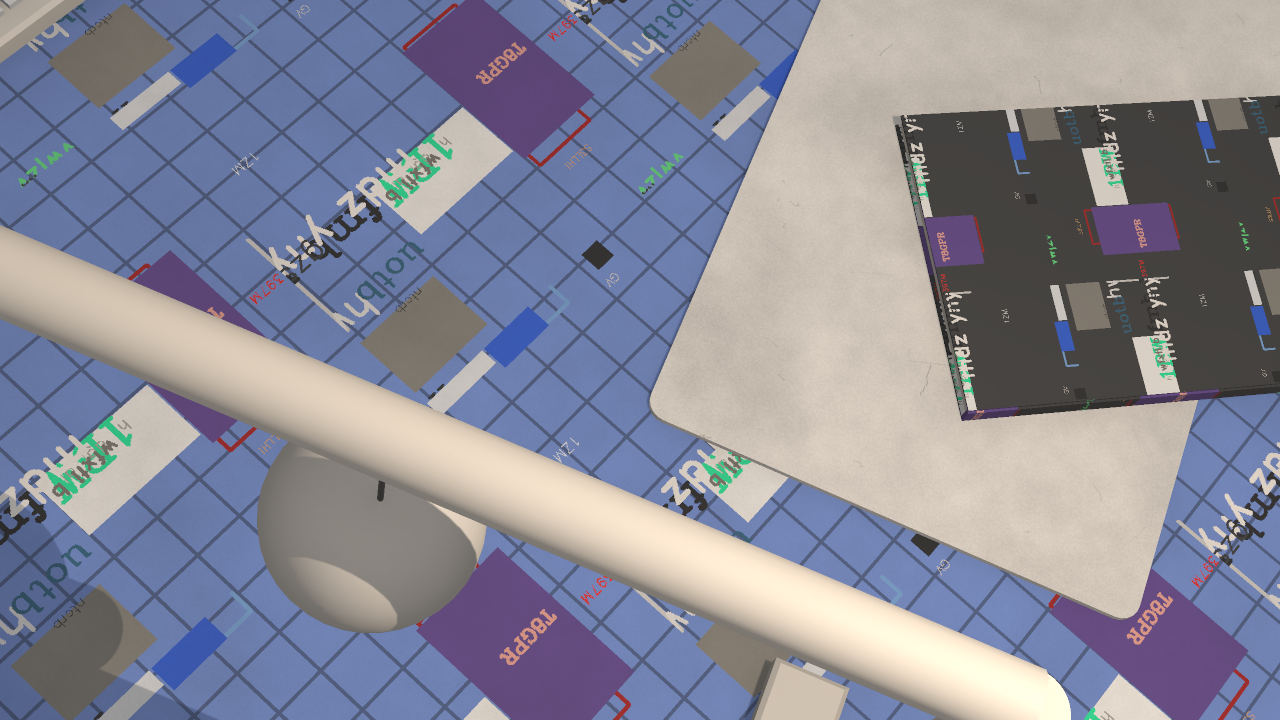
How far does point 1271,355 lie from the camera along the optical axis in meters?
0.770

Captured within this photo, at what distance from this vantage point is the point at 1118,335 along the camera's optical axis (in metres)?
0.762

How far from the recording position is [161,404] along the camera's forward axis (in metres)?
0.696

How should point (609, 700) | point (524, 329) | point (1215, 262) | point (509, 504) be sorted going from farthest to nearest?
point (1215, 262) → point (524, 329) → point (609, 700) → point (509, 504)

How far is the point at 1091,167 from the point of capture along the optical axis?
792 mm

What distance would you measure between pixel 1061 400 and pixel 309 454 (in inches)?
15.74

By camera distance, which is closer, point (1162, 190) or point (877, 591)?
point (877, 591)

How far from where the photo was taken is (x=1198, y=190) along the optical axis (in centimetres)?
79.6

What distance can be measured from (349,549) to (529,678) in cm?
26.3

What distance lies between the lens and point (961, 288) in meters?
0.758

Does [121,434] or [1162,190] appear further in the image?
[1162,190]

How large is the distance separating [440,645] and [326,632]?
4.2cm

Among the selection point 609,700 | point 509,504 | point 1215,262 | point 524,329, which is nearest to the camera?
point 509,504

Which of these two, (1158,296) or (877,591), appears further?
(1158,296)

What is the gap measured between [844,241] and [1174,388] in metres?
0.150

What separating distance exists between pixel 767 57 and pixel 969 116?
0.303 feet

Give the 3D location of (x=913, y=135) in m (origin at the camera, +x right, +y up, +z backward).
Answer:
(0.118, 0.097, -0.784)

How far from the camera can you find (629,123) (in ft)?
2.549

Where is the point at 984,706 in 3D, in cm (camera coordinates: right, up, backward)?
(7.2, -7.3, -38.0)

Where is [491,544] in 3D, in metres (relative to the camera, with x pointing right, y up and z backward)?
(-0.057, -0.071, -0.696)

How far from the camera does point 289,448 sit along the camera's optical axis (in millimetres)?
444

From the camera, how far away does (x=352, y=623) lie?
441 millimetres

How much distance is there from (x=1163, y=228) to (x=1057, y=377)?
0.301 ft
